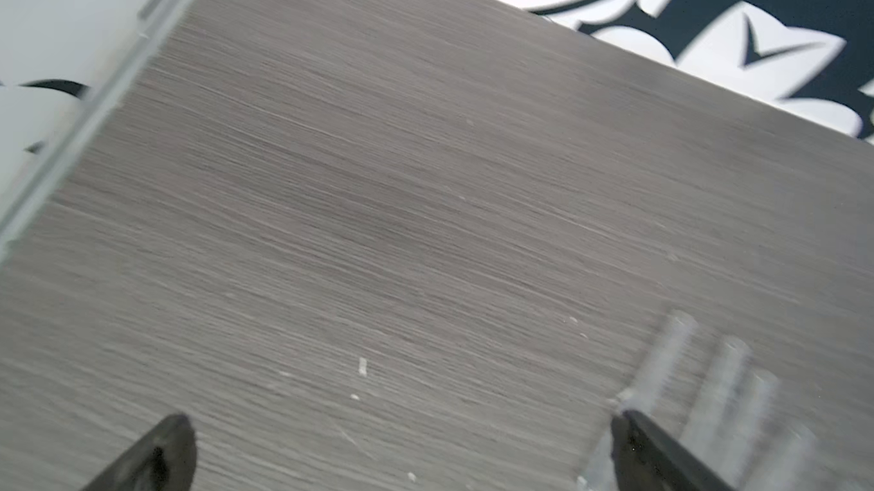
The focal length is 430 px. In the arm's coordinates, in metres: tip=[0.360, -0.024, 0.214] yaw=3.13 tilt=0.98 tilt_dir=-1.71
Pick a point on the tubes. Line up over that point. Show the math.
Tubes: pixel (728, 391)
Where the gripper would land: (332, 449)
Offset right in the image ≈ 0.290 m
Offset up in the image ≈ 0.033 m
Image right, in the arm's axes = (cos(yaw), sin(yaw)) = (cos(3.13), sin(3.13)) = (-1.000, 0.012)
Image up, in the arm's axes = (-sin(yaw), cos(yaw)) = (-0.012, -1.000)
Move = offset right × image right + offset up × image up = 0.290 × (-1.000, 0.012) + 0.033 × (-0.012, -1.000) = (-0.290, -0.030) m
Target = tip + move = (0.360, -0.024) + (-0.290, -0.030) = (0.070, -0.054) m
Length of the move = √((-0.290)² + (-0.030)²) = 0.292 m
Already lined up (within 0.02 m)? 0.292 ≥ 0.02, so no
